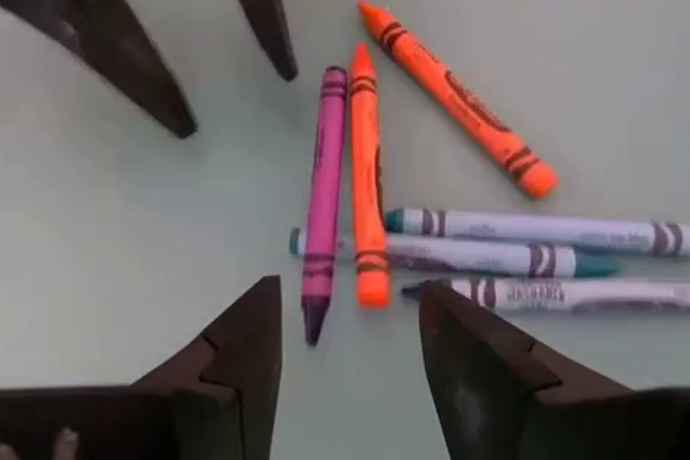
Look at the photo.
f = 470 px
The distance separating the orange crayon at pixel (x=529, y=170) from the fingertips is 7 centimetres.
